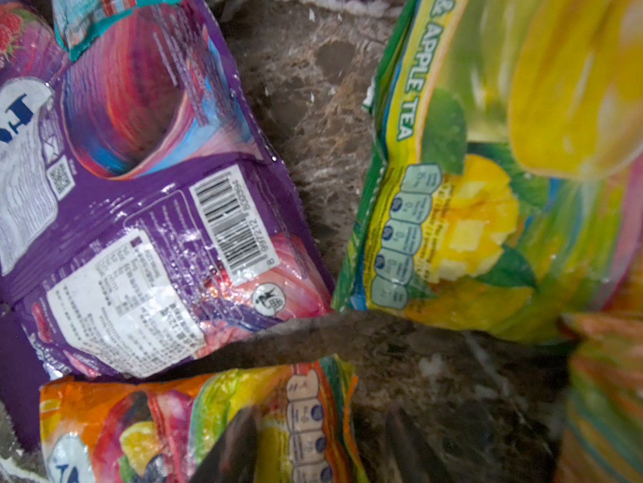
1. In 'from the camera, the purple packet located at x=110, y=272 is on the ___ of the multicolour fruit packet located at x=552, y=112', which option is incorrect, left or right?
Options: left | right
right
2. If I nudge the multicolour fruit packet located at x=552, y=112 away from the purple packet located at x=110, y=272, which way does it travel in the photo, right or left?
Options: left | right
right
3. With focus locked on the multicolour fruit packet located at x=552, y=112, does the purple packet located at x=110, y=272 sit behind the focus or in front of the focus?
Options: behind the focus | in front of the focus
behind the focus
